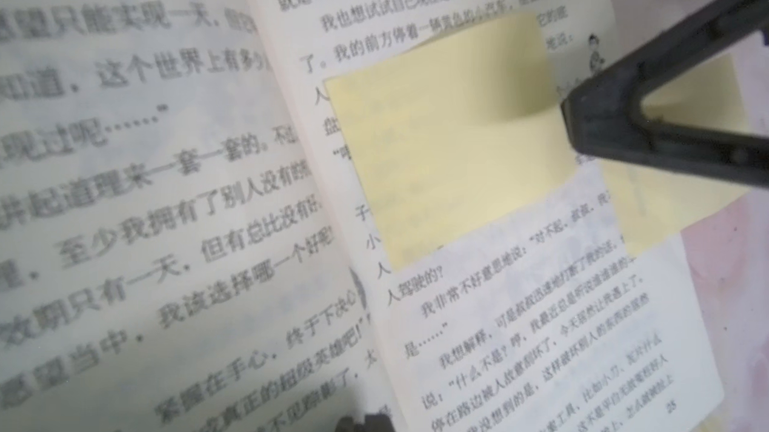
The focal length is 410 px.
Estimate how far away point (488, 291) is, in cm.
11.9
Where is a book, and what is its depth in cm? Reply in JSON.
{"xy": [102, 302], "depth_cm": 7.1}
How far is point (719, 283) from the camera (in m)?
0.179
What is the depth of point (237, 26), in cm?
9.0
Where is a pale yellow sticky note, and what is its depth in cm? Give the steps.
Pixel: (449, 115)
Edge pixels: (427, 43), (492, 219)
Size in pixels = √((492 - 427)² + (219 - 43)²) = 188 px
Physical size ≈ 5.2 cm
Distance from the camera = focal length × physical size / size in pixels = 410 × 5.2 / 188 = 11.3 cm
